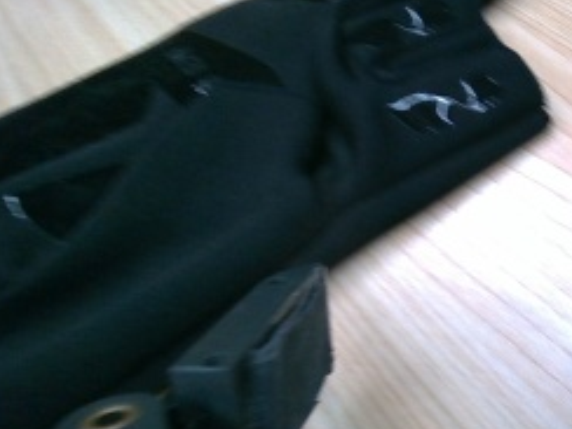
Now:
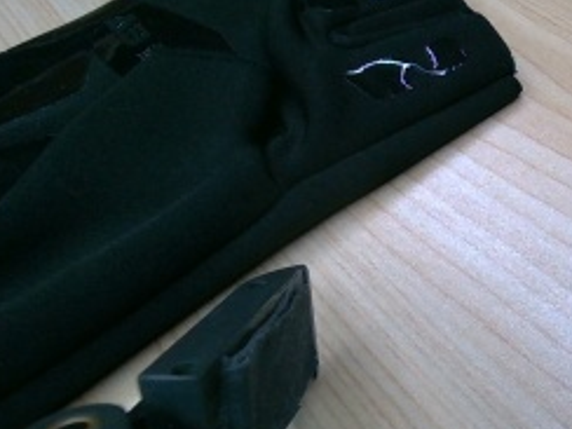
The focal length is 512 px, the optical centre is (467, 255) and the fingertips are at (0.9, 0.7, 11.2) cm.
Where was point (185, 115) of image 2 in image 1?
[241, 145]
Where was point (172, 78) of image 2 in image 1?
[229, 109]
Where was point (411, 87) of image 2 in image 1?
[447, 120]
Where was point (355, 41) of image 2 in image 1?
[397, 76]
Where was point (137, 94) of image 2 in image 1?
[198, 126]
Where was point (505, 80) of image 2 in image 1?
[534, 112]
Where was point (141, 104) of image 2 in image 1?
[202, 134]
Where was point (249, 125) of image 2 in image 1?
[301, 156]
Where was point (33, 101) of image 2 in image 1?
[103, 130]
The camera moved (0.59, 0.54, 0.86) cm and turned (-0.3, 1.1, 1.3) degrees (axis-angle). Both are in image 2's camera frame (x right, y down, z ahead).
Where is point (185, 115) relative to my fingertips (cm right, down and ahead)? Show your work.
In image 1: (241, 145)
Lens distortion: small
Without the rotation = (241, 145) rotated by (0.3, -1.1, -1.3) degrees = (226, 147)
Parallax in x = 226 - 185 = 41 px
Pixels from centre = 226 - 467 = -241 px
Depth = (focal length * move right - pixels from centre * move ahead) / parallax = (512 * 0.59 - (-241) * 0.86) / 41 = (302.08 - (-207.26)) / 41 = 509.34 / 41 = 12.4 cm
Right of the camera = (x - centre x) * depth / focal length = (185 - 467) * 12.4 / 512 = -6.8 cm
Down from the camera = (y - centre y) * depth / focal length = (115 - 255) * 12.4 / 512 = -3.4 cm
From the fingertips = (right, down, depth) - fingertips = (-6.8, -3.4, 12.4) - (0.9, 0.7, 11.2) = (-7.7, -4.1, 1.2) cm
Between the fingers? no
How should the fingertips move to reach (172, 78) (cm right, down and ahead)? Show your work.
In image 1: (229, 109)
Lens distortion: small
Without the rotation = (229, 109) rotated by (0.3, -1.1, -1.3) degrees = (213, 110)
Parallax in x = 213 - 172 = 41 px
Pixels from centre = 213 - 467 = -254 px
Depth = (focal length * move right - pixels from centre * move ahead) / parallax = (512 * 0.59 - (-254) * 0.86) / 41 = (302.08 - (-218.44)) / 41 = 520.52 / 41 = 12.7 cm
Right of the camera = (x - centre x) * depth / focal length = (172 - 467) * 12.7 / 512 = -7.3 cm
Down from the camera = (y - centre y) * depth / focal length = (78 - 255) * 12.7 / 512 = -4.4 cm
From the fingertips = (right, down, depth) - fingertips = (-7.3, -4.4, 12.7) - (0.9, 0.7, 11.2) = (-8.2, -5.1, 1.5) cm
Between the fingers? no
